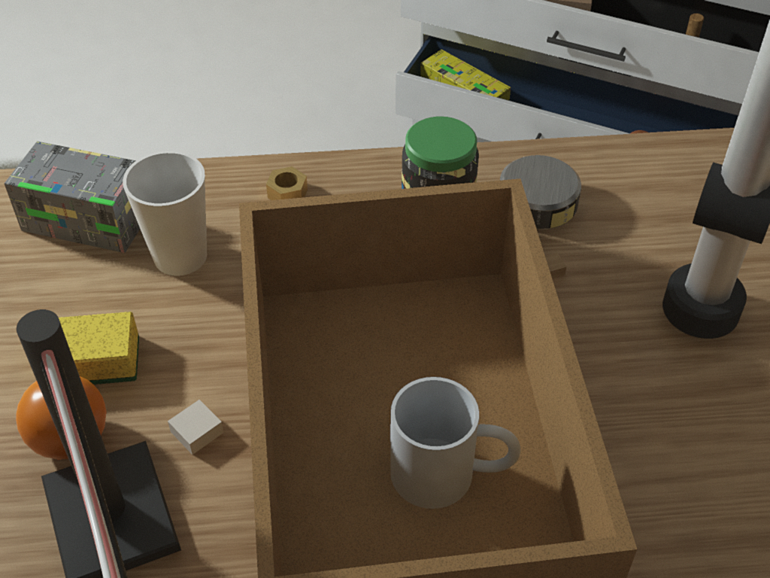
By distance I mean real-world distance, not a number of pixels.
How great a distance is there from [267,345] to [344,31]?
6.287 ft

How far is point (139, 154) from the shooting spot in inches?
96.22

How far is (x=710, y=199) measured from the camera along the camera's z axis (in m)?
0.90

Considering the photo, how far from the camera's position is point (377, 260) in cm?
101.8

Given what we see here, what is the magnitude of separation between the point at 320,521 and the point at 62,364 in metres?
0.27

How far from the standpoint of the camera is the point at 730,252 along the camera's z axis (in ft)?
3.06

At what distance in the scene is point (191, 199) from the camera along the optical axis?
98.2 cm

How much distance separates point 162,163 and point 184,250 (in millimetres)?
87

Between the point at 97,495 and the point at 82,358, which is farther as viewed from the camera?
the point at 82,358

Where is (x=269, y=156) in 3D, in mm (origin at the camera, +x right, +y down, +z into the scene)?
(-129, -147, 1178)

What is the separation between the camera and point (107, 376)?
37.81 inches

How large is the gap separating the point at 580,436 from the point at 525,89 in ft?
5.52

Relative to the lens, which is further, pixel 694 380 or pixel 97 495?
pixel 694 380

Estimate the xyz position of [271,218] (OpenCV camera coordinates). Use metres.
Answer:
(-0.104, -0.064, 0.959)

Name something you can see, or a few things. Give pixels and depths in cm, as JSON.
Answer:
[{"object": "can", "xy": [547, 188], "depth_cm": 109.2}, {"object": "nut", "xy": [285, 181], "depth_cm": 114.0}]

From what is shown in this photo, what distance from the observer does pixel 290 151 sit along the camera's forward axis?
2.45m

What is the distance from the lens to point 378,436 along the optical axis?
926 millimetres
